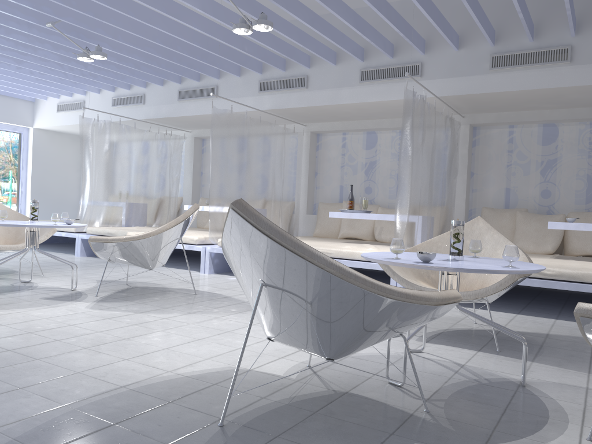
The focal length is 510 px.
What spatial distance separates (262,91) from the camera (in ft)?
21.2

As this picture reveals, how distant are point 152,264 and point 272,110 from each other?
3.12m

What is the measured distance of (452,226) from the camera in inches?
95.2

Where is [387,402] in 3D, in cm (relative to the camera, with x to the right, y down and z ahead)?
(36, 70, 200)

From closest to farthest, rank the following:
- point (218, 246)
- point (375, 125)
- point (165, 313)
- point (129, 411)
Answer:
1. point (129, 411)
2. point (165, 313)
3. point (218, 246)
4. point (375, 125)

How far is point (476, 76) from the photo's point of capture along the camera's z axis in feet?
16.9

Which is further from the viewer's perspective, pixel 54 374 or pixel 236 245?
pixel 54 374

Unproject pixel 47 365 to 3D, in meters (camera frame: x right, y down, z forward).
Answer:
(-1.09, 0.63, 2.25)

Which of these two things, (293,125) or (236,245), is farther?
(293,125)

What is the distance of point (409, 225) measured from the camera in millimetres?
4734

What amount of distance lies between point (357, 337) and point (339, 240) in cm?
463

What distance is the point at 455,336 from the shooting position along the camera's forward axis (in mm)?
3194

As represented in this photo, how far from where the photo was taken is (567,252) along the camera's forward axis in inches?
216

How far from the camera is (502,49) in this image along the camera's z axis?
5.02 meters

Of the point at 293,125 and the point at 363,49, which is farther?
the point at 293,125

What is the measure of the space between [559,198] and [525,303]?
1.81m

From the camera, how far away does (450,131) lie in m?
5.61

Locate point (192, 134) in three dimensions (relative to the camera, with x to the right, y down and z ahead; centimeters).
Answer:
(-171, -144, 846)

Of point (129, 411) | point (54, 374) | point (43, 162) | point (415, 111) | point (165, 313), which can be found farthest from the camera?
point (43, 162)

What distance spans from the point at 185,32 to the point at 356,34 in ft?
6.29

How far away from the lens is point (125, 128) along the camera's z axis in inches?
289

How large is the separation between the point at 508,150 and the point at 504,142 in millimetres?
107

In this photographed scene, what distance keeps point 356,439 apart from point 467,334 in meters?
1.84
